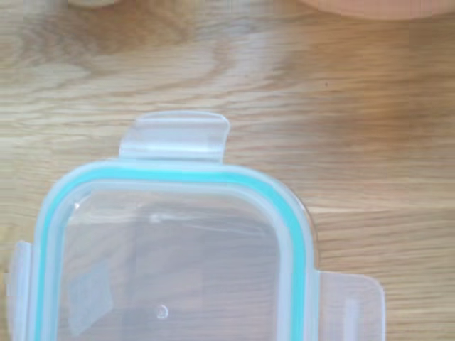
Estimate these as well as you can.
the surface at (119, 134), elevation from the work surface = 0.000 m
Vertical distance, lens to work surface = 0.234 m
